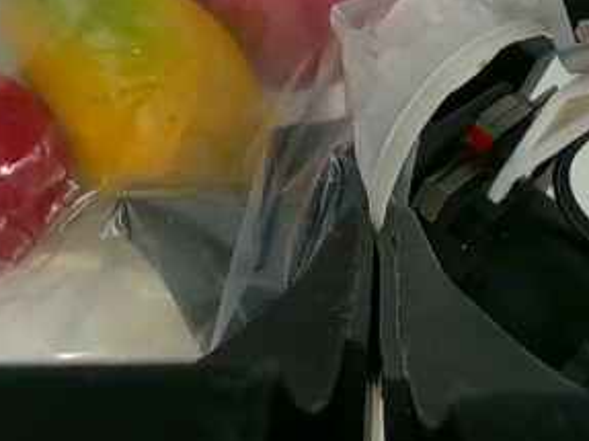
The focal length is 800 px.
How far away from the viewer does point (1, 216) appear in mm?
244

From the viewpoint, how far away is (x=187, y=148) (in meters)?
0.262

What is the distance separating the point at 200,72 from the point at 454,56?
0.116 metres

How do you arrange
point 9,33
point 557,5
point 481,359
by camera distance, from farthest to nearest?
point 9,33, point 557,5, point 481,359

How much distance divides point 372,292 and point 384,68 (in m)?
0.078

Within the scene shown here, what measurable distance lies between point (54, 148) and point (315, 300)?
6.83 inches

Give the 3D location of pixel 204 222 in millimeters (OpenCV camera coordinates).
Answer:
(-27, 0, 252)

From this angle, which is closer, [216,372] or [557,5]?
[216,372]

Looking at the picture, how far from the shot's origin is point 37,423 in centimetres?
3.5

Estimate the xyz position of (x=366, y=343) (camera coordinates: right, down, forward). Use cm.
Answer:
(0.8, 1.3, 8.9)

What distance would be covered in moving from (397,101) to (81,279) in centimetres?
16.8

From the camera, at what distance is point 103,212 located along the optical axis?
281 mm

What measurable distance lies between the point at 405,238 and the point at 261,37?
176mm

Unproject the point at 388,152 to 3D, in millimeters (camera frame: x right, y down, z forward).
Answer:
(19, -13, 157)

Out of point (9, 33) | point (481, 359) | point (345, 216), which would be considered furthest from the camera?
point (9, 33)

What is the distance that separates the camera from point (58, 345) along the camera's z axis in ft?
0.958

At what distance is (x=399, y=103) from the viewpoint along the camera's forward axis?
16.2 cm

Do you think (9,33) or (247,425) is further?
(9,33)

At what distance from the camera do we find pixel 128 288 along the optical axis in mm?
300

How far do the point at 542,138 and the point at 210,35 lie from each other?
0.414ft

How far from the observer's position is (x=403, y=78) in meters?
0.167

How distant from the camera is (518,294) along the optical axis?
19.5 centimetres
